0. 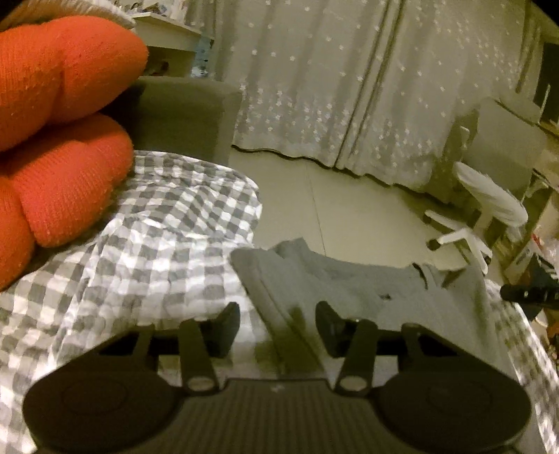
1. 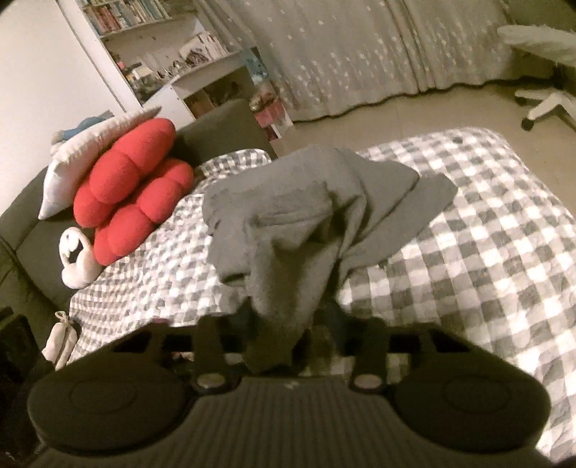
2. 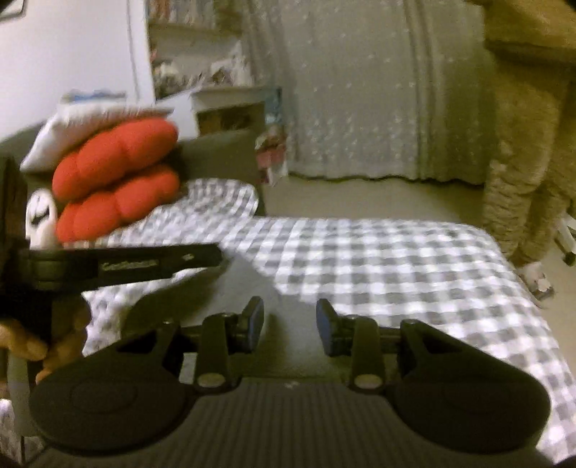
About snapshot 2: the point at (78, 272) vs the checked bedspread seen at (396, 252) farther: the checked bedspread seen at (396, 252)
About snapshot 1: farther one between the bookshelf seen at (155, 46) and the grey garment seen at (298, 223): the bookshelf
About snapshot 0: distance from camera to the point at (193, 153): 37 cm
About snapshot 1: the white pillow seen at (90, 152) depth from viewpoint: 48 cm
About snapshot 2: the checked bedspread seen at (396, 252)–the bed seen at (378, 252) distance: 2 cm
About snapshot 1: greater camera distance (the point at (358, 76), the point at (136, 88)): the point at (358, 76)
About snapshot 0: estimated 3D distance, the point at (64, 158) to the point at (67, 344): 17 cm
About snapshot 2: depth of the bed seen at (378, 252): 31 cm
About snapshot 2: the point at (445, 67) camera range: 119 cm
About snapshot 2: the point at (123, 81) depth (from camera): 101 cm
